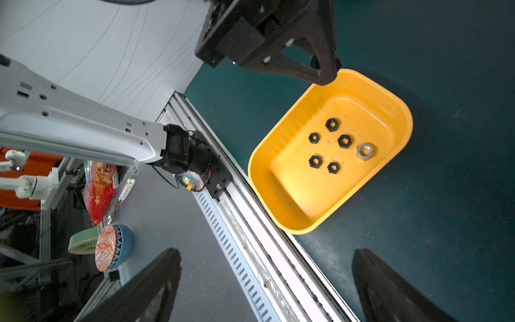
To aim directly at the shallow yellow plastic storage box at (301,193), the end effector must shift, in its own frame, down.
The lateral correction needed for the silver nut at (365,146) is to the right.
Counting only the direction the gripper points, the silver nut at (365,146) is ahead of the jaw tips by 9in.
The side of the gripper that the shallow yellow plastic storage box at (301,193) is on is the right.
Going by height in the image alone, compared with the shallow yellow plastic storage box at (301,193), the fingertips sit lower.
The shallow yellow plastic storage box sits 13in from the camera.
